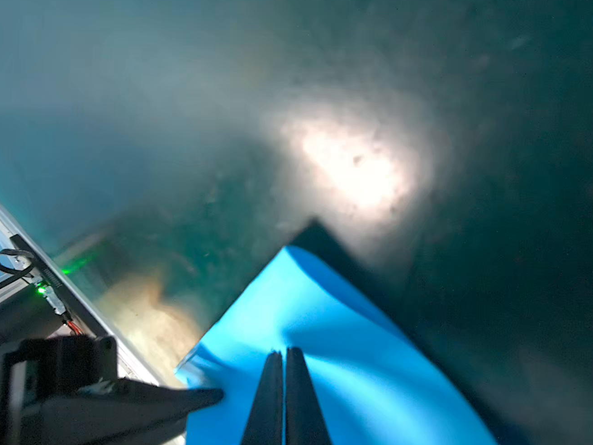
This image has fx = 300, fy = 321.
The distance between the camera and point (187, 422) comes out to 14.7 cm.
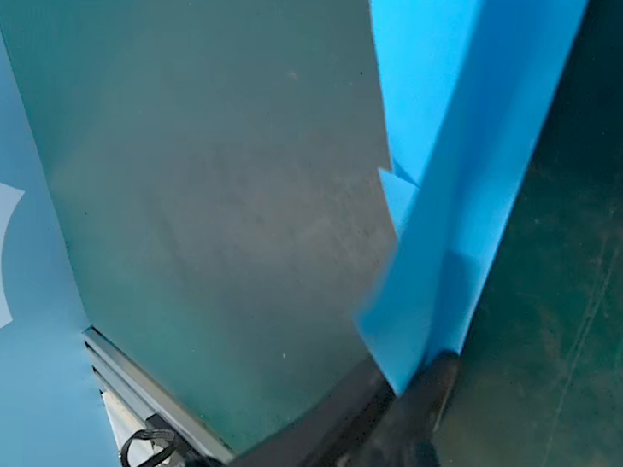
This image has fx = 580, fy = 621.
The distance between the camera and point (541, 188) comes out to 13.2 cm.
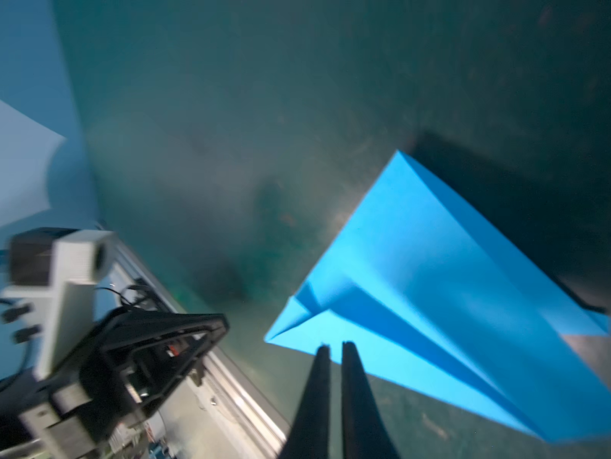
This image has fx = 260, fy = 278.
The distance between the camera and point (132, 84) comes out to 26.9 cm.
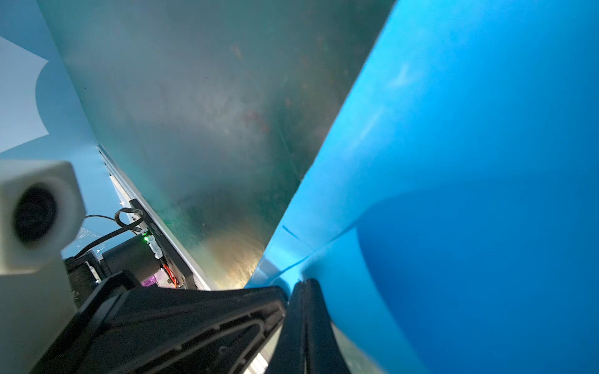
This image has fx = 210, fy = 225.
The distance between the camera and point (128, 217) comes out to 36.0 cm.
